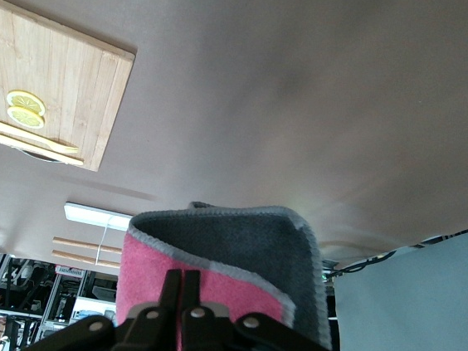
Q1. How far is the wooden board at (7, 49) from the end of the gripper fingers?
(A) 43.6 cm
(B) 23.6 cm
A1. (A)

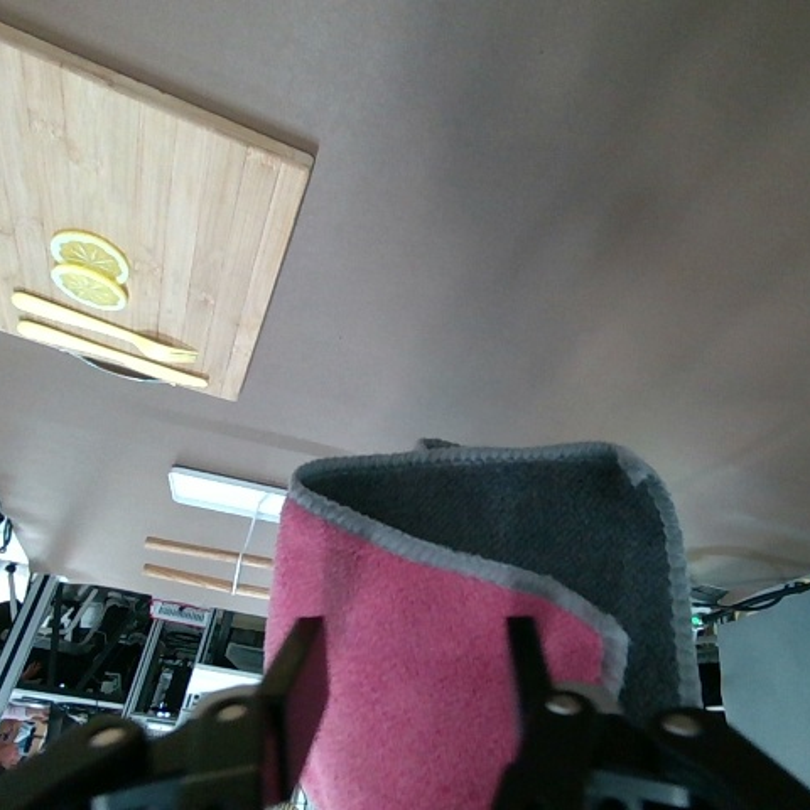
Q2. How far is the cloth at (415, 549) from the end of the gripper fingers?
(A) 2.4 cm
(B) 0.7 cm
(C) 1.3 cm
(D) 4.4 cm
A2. (A)

